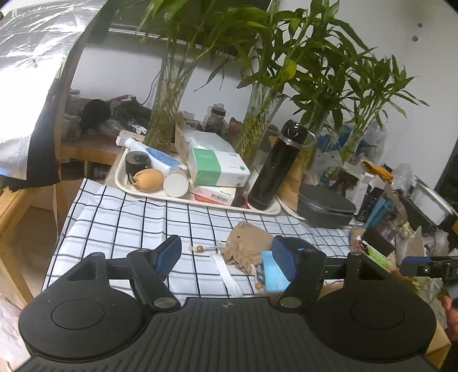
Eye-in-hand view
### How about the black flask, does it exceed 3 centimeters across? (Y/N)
Y

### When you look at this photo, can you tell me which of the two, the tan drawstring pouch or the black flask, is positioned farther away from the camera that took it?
black flask

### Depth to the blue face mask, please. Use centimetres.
32.0

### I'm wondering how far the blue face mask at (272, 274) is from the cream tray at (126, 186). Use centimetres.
33.3

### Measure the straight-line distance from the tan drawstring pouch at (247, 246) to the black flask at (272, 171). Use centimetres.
20.4

